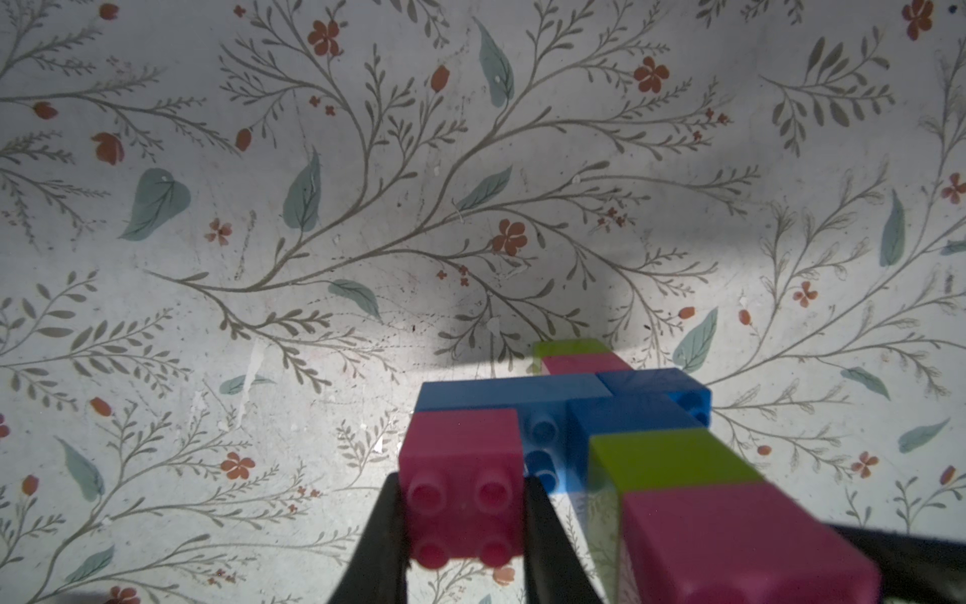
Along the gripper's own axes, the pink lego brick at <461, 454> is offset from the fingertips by 1 centimetre left, 2 centimetres up and 0 centimetres back.
